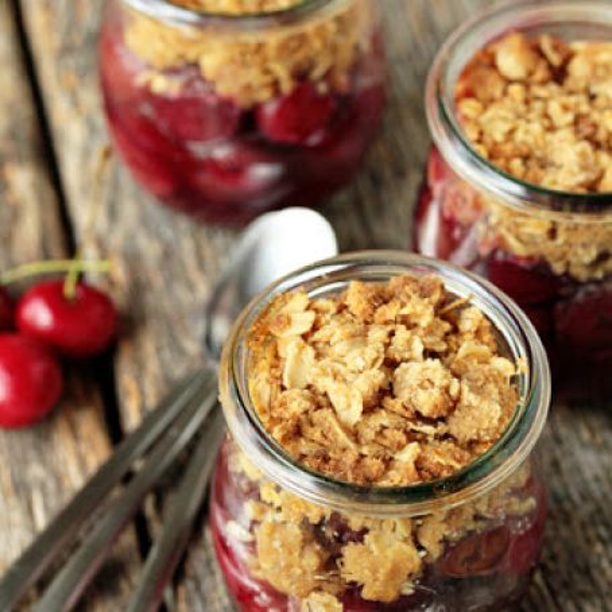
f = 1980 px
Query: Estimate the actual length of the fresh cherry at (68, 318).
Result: ~2.5 centimetres
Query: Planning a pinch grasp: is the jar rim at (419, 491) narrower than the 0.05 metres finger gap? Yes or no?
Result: no
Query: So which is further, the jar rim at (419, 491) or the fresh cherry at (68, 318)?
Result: the fresh cherry
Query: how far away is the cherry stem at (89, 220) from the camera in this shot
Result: ~51.7 centimetres
